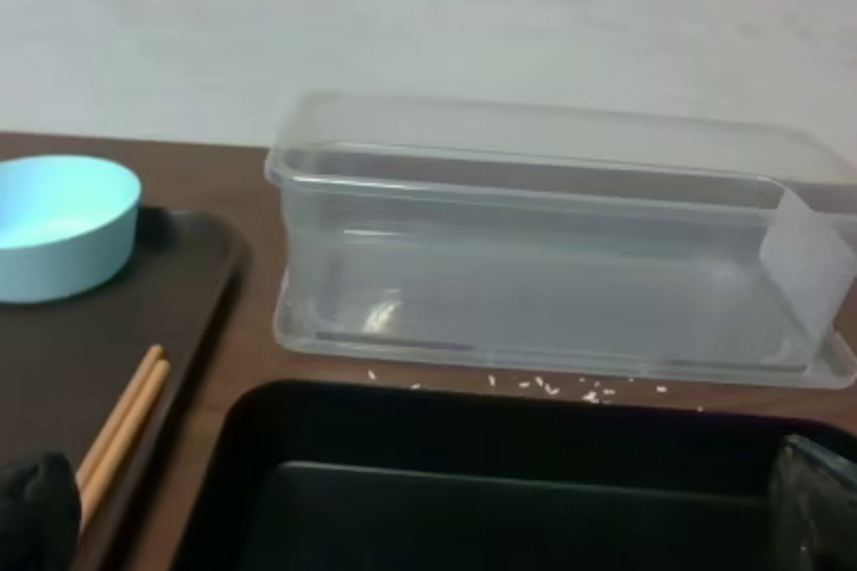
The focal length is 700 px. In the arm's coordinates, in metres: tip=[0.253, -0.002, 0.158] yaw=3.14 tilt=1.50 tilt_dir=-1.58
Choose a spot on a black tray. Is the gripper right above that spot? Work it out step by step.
Black tray: pixel (543, 533)
Going straight down, the gripper lands: below the image
Offset right in the image ≈ 0.062 m
Offset up in the image ≈ 0.130 m
Image right, in the arm's axes = (cos(yaw), sin(yaw)) = (cos(3.14), sin(3.14)) = (-1.000, 0.002)
Image up, in the arm's axes = (-sin(yaw), cos(yaw)) = (-0.002, -1.000)
Move = offset right * image right + offset up * image up = 0.062 * (-1.000, 0.002) + 0.130 * (-0.002, -1.000) = (-0.062, -0.130) m
Target = tip + move = (0.253, -0.002) + (-0.062, -0.130) = (0.191, -0.132) m
Distance to move = sqrt((-0.062)^2 + (-0.130)^2) = 0.144 m
Lined up (within 0.02 m)? 0.144 >= 0.02, so no
